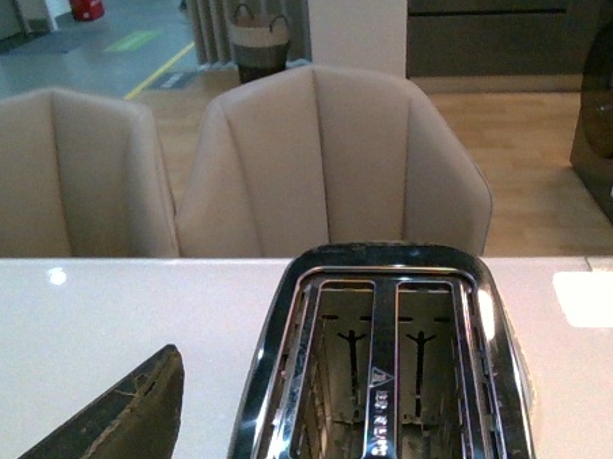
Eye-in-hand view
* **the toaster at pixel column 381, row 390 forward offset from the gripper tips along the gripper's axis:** 13.9 cm.
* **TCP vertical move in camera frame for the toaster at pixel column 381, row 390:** Down.
